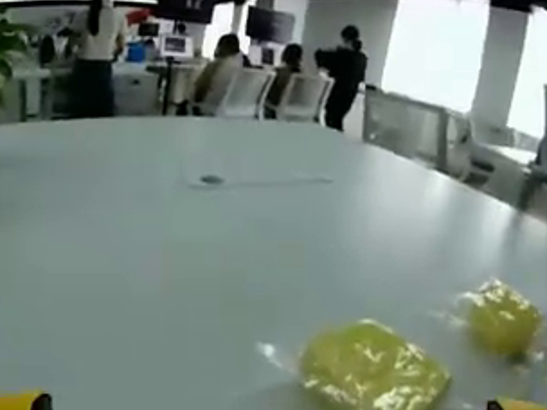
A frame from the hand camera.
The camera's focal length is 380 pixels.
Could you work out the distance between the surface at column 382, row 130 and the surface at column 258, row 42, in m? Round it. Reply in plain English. roughly 2.5 m
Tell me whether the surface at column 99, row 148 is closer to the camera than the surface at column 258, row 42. Yes
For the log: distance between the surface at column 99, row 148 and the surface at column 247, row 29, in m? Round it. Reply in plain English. approx 3.2 m
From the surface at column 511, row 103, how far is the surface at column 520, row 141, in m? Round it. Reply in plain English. I get 0.7 m.
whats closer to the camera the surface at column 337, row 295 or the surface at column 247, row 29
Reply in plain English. It's the surface at column 337, row 295.
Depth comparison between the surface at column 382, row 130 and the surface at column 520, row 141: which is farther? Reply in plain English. The surface at column 520, row 141, by depth.
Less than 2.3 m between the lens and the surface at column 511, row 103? No
